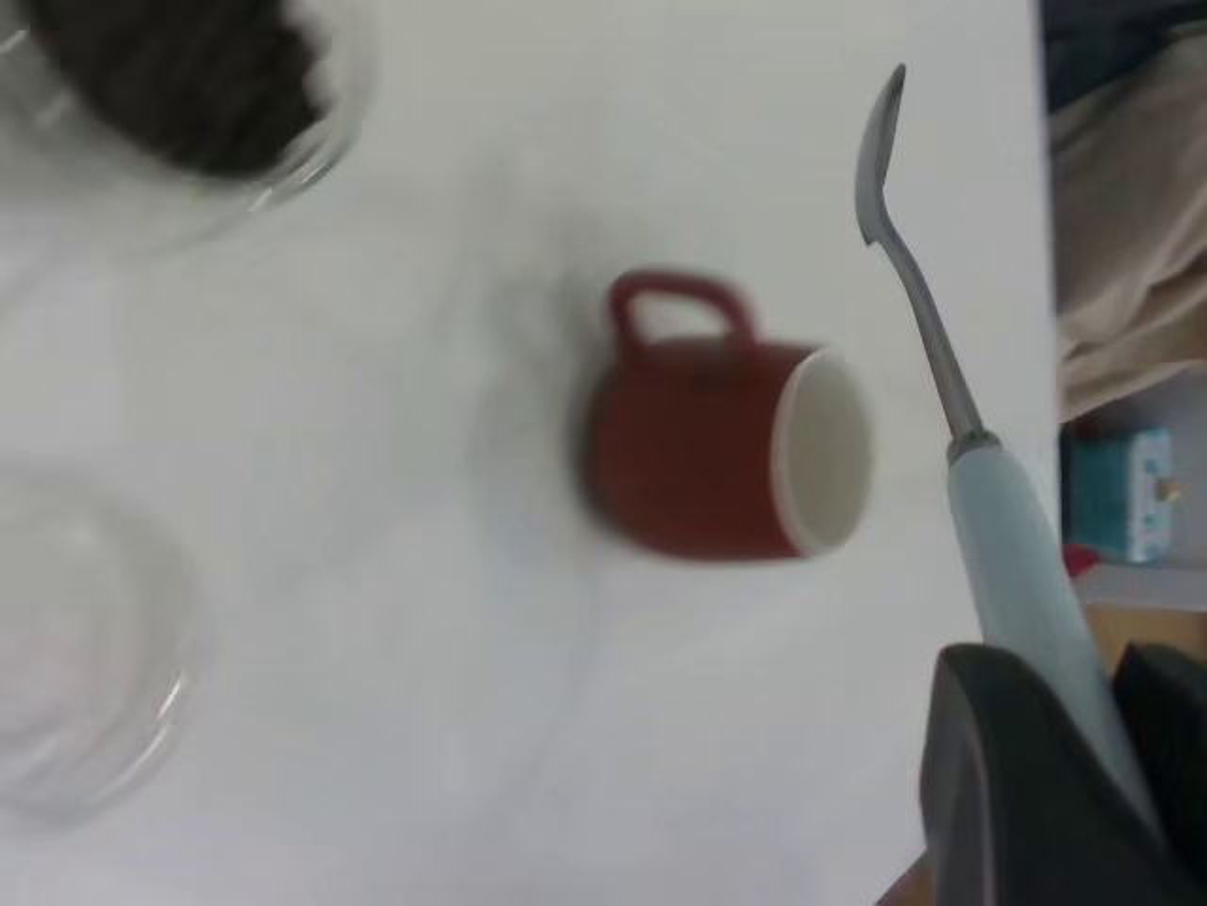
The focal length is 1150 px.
* **the red cup grip opening:** 4.4 inches
* **measured depth of the teal box:** 64.4 inches
